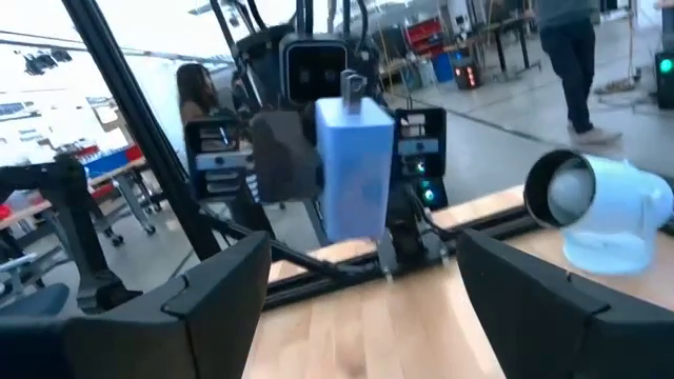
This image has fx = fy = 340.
Operator: Determine if the end effector, advanced 2 centimeters along its pointing direction, would still be short of the blue charger block @ (354, 135).
Robot: Yes
Operator: Could you tell me the side and height adjustment to line the gripper up with the blue charger block @ (354, 135)?
Robot: Left by 0.3 centimeters; up by 2.8 centimeters
